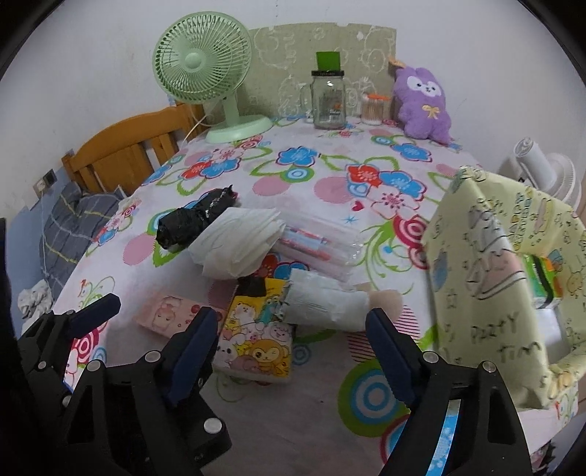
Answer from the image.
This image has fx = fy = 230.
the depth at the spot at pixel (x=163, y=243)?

Around 0.207 metres

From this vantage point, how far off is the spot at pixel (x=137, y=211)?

Around 0.306 metres

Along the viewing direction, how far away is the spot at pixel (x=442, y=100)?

Around 0.348 metres

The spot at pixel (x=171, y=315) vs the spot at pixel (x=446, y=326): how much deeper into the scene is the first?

Around 0.046 metres

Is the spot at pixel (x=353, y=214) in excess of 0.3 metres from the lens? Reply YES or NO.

NO

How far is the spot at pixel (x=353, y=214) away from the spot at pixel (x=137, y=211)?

Around 0.329 metres

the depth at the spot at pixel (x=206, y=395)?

Around 0.130 metres

